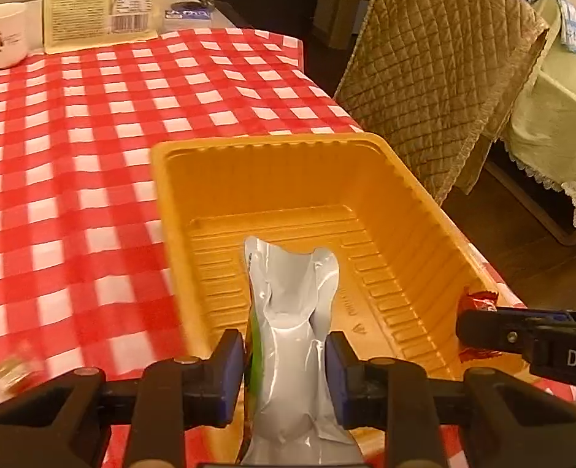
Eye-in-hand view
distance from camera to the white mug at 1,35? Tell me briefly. Around 51.0 cm.
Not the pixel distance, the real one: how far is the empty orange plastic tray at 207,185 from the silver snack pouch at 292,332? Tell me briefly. ~25.8 cm
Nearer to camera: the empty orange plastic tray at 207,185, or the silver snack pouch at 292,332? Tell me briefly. The silver snack pouch, I think.
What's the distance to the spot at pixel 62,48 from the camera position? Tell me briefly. The camera is 60.8 cm from the spot at pixel 62,48.
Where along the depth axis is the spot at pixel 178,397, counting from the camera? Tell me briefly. Roughly 8.4 cm from the viewpoint.
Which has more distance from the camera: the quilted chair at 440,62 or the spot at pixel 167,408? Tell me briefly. The quilted chair at 440,62 is more distant.
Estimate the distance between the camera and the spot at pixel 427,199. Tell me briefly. That's 36.6 cm.
